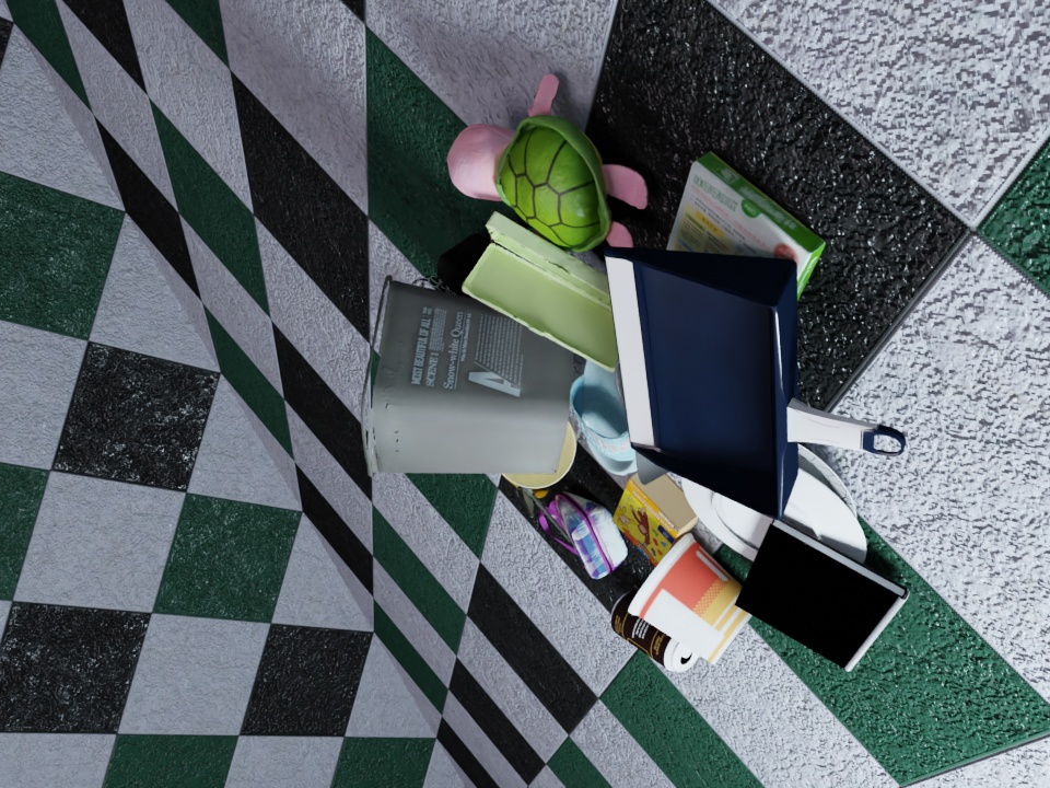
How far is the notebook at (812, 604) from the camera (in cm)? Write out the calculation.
Opposite edges: (753, 561), (882, 632)
True size ≈ 15.7 cm
Apparent size = √((882 − 753)² + (632 − 561)²) = 147 px
Focal length ≈ 1000 px
Depth = focal length × true size ÷ apparent size = 1000 × 15.7 ÷ 147 = 106.8 cm
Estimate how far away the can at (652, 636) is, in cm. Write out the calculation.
Opposite edges: (616, 602), (685, 671)
True size ≈ 14.0 cm
Apparent size = √((685 − 616)² + (671 − 602)²) = 98 px
Depth = focal length × true size ÷ apparent size = 1000 × 14.0 ÷ 98 = 142.9 cm
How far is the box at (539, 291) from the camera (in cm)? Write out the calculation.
Opposite edges: (465, 278), (617, 363)
True size ≈ 17.9 cm
Apparent size = √((617 − 465)² + (363 − 278)²) = 174 px
Depth = focal length × true size ÷ apparent size = 1000 × 17.9 ÷ 174 = 102.9 cm
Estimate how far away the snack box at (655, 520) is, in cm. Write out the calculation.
Opposite edges: (630, 476), (687, 533)
True size ≈ 10.1 cm
Apparent size = √((687 − 630)² + (533 − 476)²) = 81 px
Depth = focal length × true size ÷ apparent size = 1000 × 10.1 ÷ 81 = 124.7 cm
